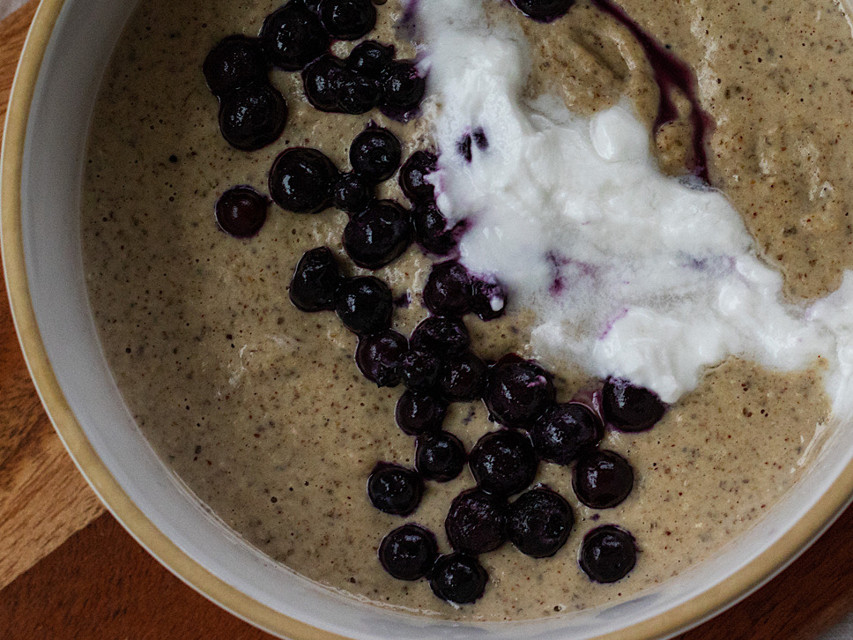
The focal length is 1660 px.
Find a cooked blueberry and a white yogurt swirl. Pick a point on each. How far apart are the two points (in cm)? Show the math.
Cooked blueberry: pixel (338, 86), depth ≈ 27.0 cm
White yogurt swirl: pixel (593, 193), depth ≈ 27.1 cm
Offset across the image ≈ 4.5 cm
Depth offset = 27.1 − 27.0 = 0.1 cm
Distance = √(offset across the image² + depth offset²) = √(4.5² + 0.1²) = 4.5 cm
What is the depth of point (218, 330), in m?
0.276
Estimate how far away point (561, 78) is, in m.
0.272
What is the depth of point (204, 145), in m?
0.275
